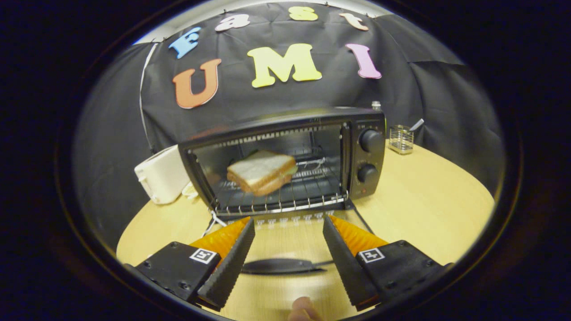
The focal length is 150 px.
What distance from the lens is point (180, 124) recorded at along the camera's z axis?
63.3 centimetres

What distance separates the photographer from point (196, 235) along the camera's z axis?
0.221 metres

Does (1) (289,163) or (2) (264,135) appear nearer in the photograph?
(2) (264,135)

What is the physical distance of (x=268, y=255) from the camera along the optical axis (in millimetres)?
168

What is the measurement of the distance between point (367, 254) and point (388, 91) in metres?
0.929

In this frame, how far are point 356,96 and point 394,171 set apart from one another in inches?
20.06

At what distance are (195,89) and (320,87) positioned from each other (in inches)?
25.53

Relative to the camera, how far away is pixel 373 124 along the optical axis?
18.3cm

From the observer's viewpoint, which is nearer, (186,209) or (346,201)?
(346,201)

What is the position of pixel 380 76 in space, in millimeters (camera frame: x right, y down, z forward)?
(526, -556, 559)

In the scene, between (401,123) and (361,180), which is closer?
(361,180)

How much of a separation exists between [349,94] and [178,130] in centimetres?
93.2

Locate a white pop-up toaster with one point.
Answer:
(163, 174)

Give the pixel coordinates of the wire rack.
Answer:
(312, 187)

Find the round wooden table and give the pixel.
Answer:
(424, 206)

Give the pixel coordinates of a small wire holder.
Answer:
[400,139]

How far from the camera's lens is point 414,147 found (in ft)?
1.434

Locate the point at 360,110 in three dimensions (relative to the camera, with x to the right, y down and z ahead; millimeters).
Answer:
(115, -91, 196)

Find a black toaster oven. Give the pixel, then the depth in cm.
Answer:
(367, 154), 20.4 cm

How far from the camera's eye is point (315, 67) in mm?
587

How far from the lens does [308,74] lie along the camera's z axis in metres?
0.600

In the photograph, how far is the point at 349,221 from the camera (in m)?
0.211
